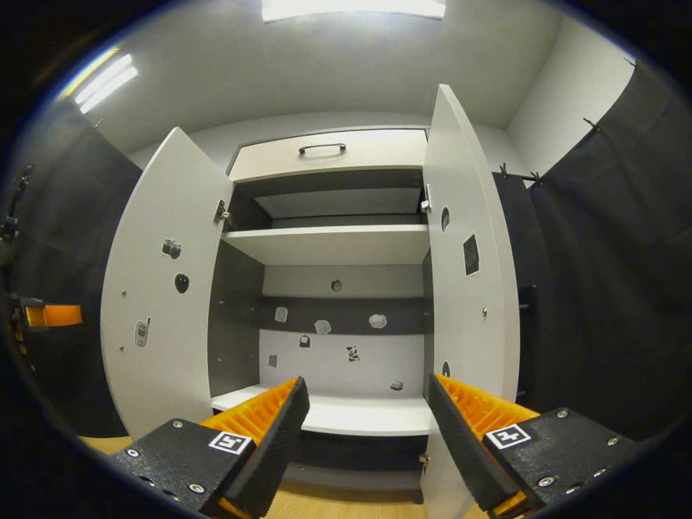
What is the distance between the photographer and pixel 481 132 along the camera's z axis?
160.5cm

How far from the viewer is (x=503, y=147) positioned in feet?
4.972

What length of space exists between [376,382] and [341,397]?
3.94 inches

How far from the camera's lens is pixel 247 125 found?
1.776m

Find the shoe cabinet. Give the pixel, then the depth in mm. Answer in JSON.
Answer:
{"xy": [330, 153], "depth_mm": 467}

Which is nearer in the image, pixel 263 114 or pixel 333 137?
pixel 333 137

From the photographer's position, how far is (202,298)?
17.16 inches

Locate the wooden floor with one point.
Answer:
(347, 518)

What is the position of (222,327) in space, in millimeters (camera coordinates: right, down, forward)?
(-279, 170, 489)

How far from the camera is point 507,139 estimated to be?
5.069 feet

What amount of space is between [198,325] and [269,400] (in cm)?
40.2

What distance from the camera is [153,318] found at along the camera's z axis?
0.309 meters

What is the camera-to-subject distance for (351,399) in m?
0.516

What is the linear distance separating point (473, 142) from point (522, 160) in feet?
6.132

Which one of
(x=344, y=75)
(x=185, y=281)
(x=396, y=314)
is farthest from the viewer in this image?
(x=344, y=75)

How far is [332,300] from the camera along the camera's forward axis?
64.3 centimetres

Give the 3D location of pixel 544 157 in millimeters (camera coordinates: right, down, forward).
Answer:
(1311, -795, 1133)

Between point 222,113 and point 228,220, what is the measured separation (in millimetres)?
2002

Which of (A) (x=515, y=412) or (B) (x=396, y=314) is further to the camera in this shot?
(B) (x=396, y=314)
